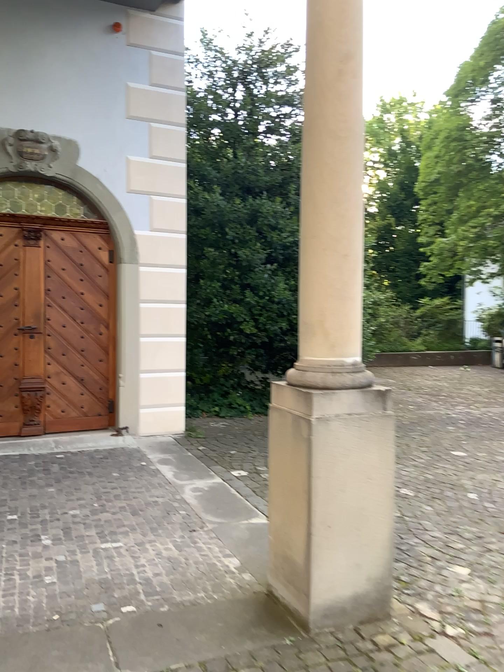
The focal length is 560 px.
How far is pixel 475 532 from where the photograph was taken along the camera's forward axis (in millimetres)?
3508

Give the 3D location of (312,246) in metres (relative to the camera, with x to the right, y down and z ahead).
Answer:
(0.26, -0.35, 2.37)

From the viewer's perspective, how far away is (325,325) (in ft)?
7.78

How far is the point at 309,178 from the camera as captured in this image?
2438 millimetres

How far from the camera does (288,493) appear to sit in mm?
2523

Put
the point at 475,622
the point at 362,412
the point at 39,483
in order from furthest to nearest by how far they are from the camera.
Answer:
the point at 39,483
the point at 475,622
the point at 362,412

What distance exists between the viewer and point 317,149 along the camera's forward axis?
7.95 ft

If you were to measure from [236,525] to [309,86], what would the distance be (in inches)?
101

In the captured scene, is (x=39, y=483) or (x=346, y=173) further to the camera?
(x=39, y=483)

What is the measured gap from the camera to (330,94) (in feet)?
7.80

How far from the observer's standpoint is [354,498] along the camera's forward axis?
7.41 ft

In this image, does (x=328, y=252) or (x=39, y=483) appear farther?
(x=39, y=483)

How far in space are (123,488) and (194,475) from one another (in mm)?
634

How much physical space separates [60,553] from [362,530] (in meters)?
1.69

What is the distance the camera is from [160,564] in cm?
291

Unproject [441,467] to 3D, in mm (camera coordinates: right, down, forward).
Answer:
(1643, 1198, 4824)

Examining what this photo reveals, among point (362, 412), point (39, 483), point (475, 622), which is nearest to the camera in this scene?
point (362, 412)

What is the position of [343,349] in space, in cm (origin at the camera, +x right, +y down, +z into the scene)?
(39, 9, 235)

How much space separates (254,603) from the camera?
2531 millimetres

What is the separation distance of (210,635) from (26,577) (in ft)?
3.39

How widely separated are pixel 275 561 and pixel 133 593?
726 mm

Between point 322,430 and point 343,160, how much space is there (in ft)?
3.68
